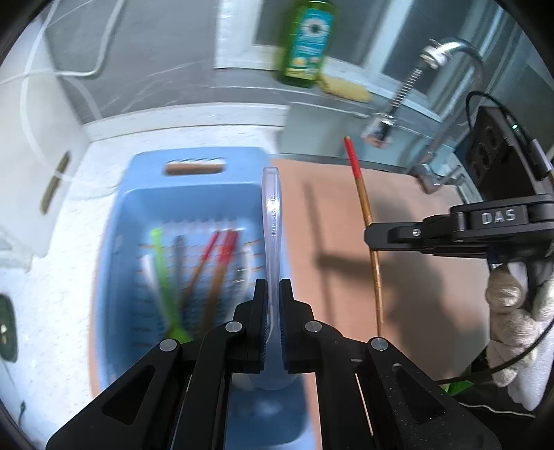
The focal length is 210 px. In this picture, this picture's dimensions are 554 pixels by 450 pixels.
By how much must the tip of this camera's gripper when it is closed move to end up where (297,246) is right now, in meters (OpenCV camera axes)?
(0.029, -0.015, 0.126)

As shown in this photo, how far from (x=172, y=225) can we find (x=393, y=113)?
13.21 inches

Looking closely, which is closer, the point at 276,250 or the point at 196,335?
the point at 276,250

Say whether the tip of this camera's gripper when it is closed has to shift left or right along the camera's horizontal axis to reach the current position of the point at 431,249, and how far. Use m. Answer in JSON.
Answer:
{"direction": "right", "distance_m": 0.114}

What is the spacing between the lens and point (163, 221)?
0.811ft

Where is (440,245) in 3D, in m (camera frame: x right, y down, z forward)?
(0.110, 0.010, 0.108)

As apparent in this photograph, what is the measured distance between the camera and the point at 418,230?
12.2 cm

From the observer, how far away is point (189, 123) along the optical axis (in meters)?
0.363

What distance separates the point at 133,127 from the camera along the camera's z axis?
0.330 meters

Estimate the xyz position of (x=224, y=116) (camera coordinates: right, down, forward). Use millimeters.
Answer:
(-97, -226, 370)

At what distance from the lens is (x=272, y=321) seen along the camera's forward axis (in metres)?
0.115

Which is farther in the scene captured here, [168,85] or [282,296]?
[168,85]

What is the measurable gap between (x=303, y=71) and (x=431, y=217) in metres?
0.377

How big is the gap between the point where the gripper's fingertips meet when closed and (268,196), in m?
0.057

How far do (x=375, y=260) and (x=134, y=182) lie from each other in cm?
25.3

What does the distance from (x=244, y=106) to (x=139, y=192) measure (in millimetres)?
273

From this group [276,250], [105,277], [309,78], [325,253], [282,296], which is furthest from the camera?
[309,78]

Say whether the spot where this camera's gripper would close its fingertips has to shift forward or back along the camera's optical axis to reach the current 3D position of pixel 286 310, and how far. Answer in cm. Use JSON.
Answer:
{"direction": "back", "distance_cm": 4.0}

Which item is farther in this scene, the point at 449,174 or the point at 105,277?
the point at 449,174

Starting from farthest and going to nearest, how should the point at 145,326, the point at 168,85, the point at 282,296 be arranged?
the point at 168,85 > the point at 145,326 > the point at 282,296

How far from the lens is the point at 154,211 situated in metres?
0.230

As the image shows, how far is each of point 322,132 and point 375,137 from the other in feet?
0.371

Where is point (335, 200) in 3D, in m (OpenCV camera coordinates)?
(0.090, -0.043, 0.302)

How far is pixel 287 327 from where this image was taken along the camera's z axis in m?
0.080

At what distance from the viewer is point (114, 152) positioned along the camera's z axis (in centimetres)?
31.0

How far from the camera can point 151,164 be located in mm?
215

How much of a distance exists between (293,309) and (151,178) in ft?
0.682
